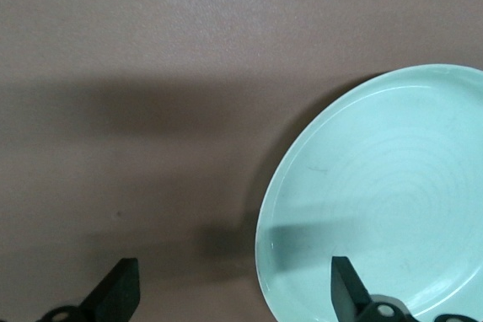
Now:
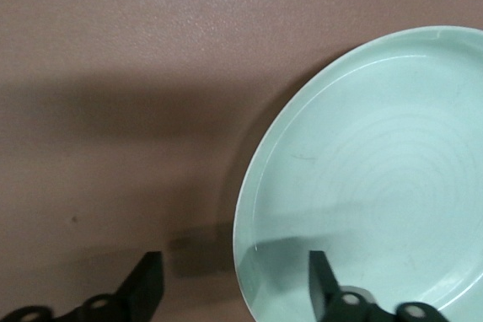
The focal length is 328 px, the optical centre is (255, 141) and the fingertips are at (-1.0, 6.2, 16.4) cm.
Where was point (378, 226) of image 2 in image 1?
[378, 231]
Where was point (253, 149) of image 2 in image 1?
[277, 162]
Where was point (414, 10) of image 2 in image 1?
[419, 47]
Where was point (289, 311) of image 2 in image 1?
[289, 292]
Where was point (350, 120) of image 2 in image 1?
[360, 139]
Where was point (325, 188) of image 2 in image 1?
[335, 195]
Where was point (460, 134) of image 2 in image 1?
[455, 155]
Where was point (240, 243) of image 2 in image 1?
[259, 240]
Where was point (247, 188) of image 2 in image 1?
[270, 194]
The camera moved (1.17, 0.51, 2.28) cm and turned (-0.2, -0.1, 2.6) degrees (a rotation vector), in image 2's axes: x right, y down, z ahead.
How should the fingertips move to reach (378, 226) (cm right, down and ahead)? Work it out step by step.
Match in image 1: (378, 231)
Lens distortion: small
Corrected for the turn = (378, 231) rotated by (0.2, 0.1, -2.6) degrees = (382, 224)
Disparity in x = 382 - 378 = 4 px, too small to triangulate
Depth by eye ≈ 17.2 cm
Right of the camera = (x - centre x) · depth / focal length = (378 - 255) · 17.2 / 328 = 6.4 cm
Down from the camera = (y - centre y) · depth / focal length = (226 - 141) · 17.2 / 328 = 4.5 cm
Offset = (right, down, depth) - fingertips = (6.4, 4.5, 17.2) - (-1.0, 6.2, 16.4) = (7.4, -1.7, 0.8) cm
Would the fingertips close on that exact spot? no
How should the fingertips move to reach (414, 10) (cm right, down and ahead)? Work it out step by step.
Match in image 1: (419, 47)
Lens distortion: small
Corrected for the turn = (419, 47) rotated by (0.2, 0.1, -2.6) degrees = (415, 38)
Disparity in y = 38 - 10 = 28 px
Pixels from centre = 38 - 141 = -103 px
Depth = (focal length · move down - pixels from centre · move ahead) / disparity = (328 · 0.51 - (-103) · 2.28) / 28 = (167.28 - (-234.84)) / 28 = 402.12 / 28 = 14.4 cm
Right of the camera = (x - centre x) · depth / focal length = (414 - 255) · 14.4 / 328 = 7.0 cm
Down from the camera = (y - centre y) · depth / focal length = (10 - 141) · 14.4 / 328 = -5.8 cm
Offset = (right, down, depth) - fingertips = (7.0, -5.8, 14.4) - (-1.0, 6.2, 16.4) = (8.0, -12.0, -2.0) cm
Would the fingertips close on that exact spot? no
